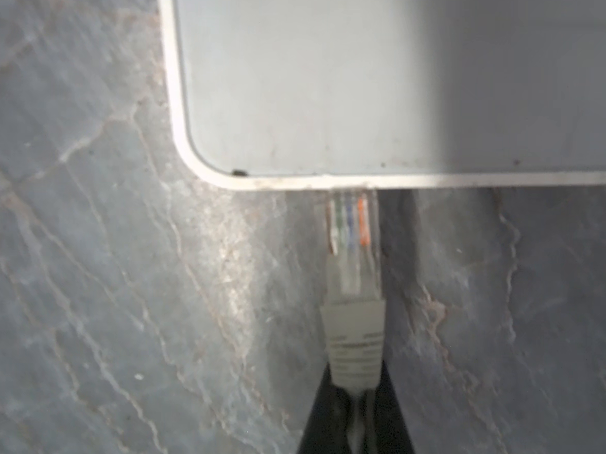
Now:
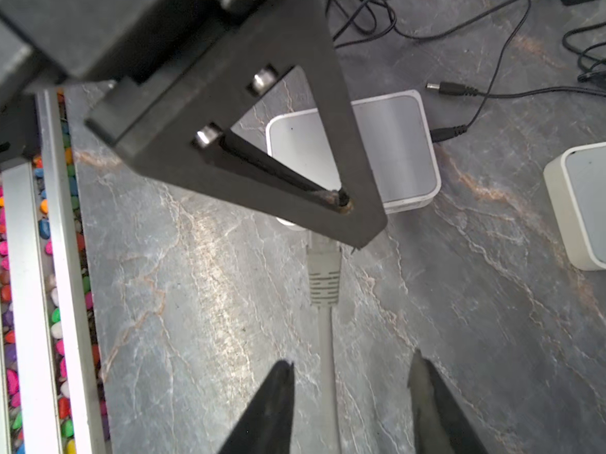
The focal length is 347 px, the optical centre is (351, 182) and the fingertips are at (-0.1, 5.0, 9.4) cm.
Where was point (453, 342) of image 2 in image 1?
[580, 434]
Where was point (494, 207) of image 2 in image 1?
out of view
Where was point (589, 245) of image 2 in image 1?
out of view
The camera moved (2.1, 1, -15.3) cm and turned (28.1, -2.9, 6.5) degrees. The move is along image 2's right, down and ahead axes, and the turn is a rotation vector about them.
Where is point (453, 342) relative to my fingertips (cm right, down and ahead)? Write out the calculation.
In image 1: (580, 434)
Lens distortion: small
Without the rotation = (580, 434) rotated by (-28.1, 2.9, -6.5) degrees = (881, 860)
Parallax in y = 860 − 342 = 518 px
Pixels from centre = 860 − 182 = 678 px
Depth = (focal length × move down − pixels from centre × move ahead) ÷ parallax = (347 × 1 − 678 × (-15.3)) ÷ 518 = (347 − (-10373.4)) ÷ 518 = 10720.4 ÷ 518 = 20.7 cm
Right of the camera ≈ 6.1 cm
Down from the camera ≈ 8.9 cm
Offset = (right, down, depth) − fingertips = (6.1, 8.9, 20.7) − (-0.1, 5.0, 9.4) = (6.2, 3.9, 11.3) cm
Between the fingers? no
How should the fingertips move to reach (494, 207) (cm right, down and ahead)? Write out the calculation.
In image 1: out of view, so can't triangulate
Depth by eye ≈ 22.8 cm
Right of the camera = (x − centre x) × depth ÷ focal length = (494 − 351) × 22.8 ÷ 347 = 9.4 cm
Down from the camera = (y − centre y) × depth ÷ focal length = (207 − 182) × 22.8 ÷ 347 = 1.6 cm
Offset = (right, down, depth) − fingertips = (9.4, 1.6, 22.8) − (-0.1, 5.0, 9.4) = (9.5, -3.4, 13.4) cm
Between the fingers? no
